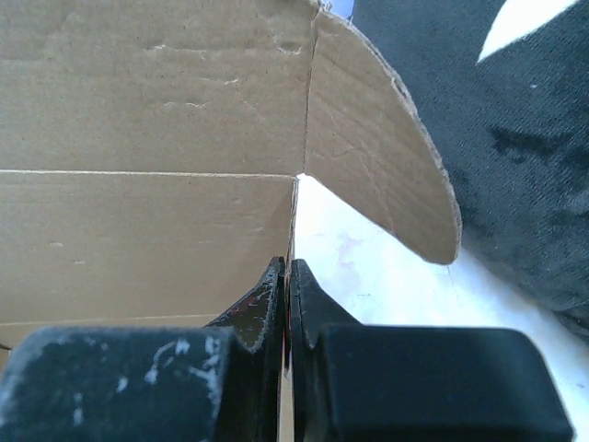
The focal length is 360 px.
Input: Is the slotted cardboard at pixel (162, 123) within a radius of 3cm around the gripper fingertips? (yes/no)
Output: No
